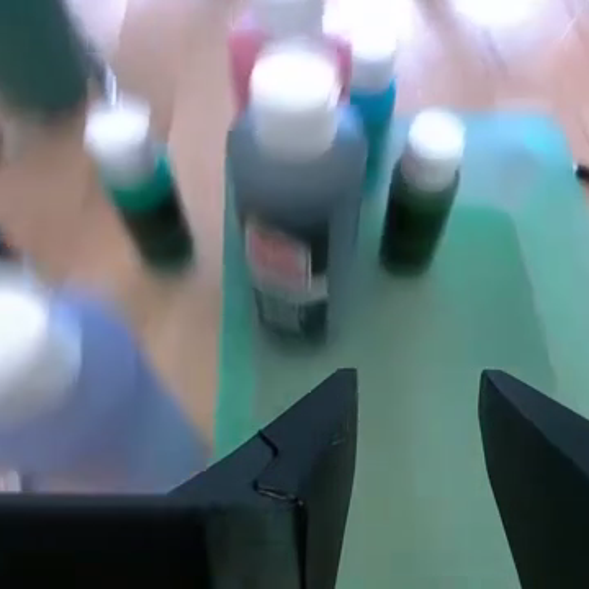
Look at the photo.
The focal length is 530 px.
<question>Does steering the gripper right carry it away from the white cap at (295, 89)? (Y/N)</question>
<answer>Y</answer>
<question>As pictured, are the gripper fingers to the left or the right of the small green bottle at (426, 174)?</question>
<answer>Left</answer>
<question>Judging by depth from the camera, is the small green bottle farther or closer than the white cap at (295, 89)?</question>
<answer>Farther</answer>
